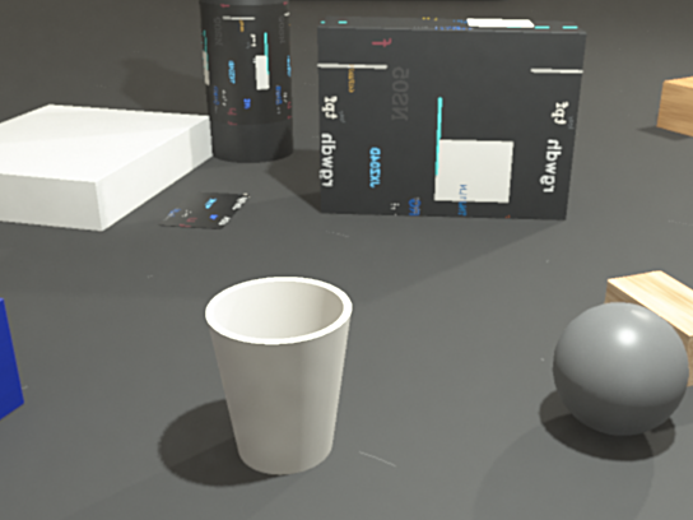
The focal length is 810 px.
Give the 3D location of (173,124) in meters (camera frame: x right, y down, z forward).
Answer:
(-0.170, -0.134, 0.817)

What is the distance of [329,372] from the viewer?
36.8cm

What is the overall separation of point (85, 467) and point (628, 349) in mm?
263

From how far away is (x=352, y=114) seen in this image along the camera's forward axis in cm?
67.0

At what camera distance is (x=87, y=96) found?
1.125 meters

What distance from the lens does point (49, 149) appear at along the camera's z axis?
2.408 ft

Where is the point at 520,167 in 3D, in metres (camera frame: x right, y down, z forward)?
(0.146, -0.077, 0.675)

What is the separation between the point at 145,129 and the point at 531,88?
0.373 metres

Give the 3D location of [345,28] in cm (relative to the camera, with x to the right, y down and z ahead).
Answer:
(0.0, -18.2, 64.3)

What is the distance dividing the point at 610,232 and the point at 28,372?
45.1 centimetres

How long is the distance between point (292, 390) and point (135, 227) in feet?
1.186

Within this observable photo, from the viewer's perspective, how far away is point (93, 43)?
4.986 feet

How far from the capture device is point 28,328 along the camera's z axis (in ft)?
1.714

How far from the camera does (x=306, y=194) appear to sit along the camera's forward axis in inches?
29.70

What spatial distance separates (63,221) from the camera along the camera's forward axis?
677mm

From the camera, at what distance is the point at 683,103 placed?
94.4 centimetres
